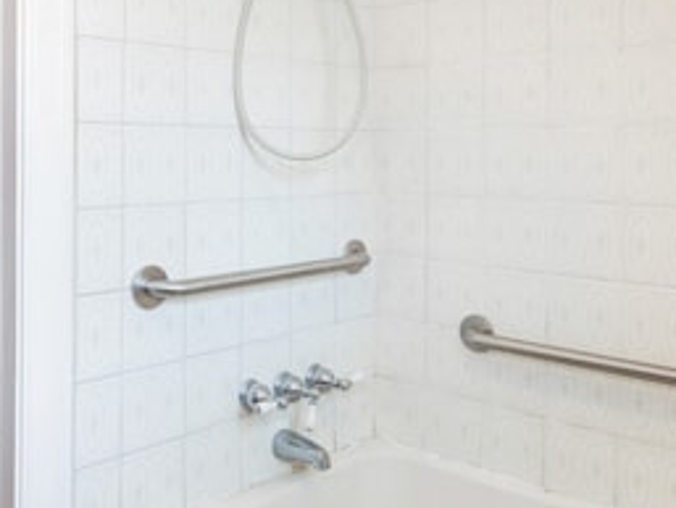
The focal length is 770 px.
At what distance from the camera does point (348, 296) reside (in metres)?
1.85

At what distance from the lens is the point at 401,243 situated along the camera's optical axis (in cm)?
186

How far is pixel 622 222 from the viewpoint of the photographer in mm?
1530

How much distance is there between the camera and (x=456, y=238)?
176 centimetres

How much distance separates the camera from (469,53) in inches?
66.2

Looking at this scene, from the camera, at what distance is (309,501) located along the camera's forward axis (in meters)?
1.69

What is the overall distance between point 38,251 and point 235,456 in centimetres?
63

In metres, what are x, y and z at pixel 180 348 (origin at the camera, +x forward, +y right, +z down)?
(1.48, -0.31, 0.18)

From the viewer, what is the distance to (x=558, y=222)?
1607 millimetres

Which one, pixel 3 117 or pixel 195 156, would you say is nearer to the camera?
pixel 3 117

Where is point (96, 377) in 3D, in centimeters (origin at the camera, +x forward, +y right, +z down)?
(135, -43, 22)

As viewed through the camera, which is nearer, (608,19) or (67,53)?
(67,53)

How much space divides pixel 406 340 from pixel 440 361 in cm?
10

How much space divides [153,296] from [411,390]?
28.7 inches

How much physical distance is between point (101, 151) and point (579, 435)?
108 centimetres

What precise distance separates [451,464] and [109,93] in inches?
43.5

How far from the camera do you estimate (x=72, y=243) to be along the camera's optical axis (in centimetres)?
128

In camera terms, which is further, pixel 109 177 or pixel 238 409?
pixel 238 409

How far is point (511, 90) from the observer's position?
1632 mm

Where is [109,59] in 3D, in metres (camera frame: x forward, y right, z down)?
(1.30, -0.41, -0.35)

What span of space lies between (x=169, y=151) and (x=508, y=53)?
741 millimetres
